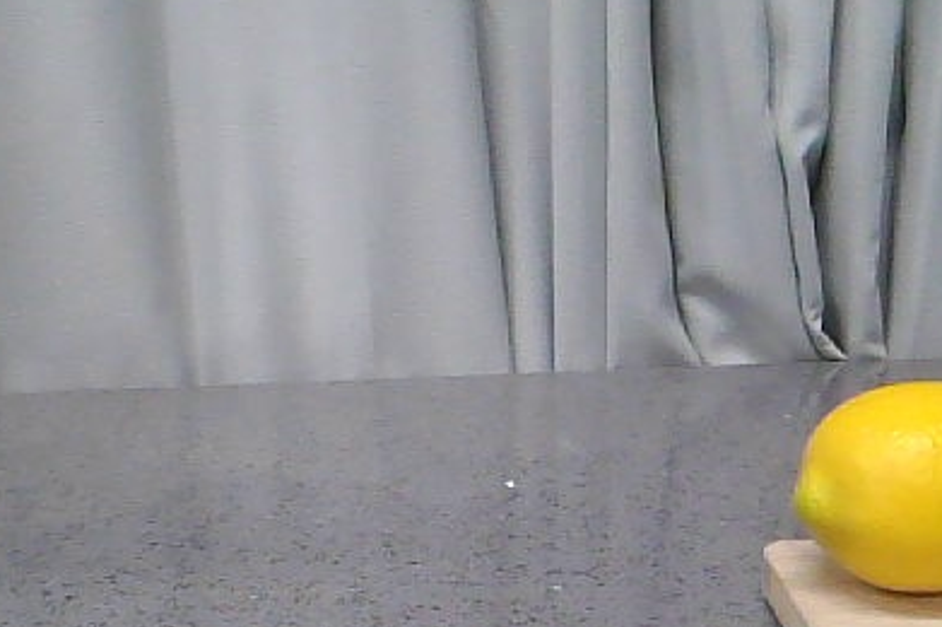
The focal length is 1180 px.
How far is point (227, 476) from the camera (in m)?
0.563
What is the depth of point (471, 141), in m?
0.702
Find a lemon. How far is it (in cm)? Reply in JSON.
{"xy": [938, 481], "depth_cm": 34.0}
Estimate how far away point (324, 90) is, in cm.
69.4
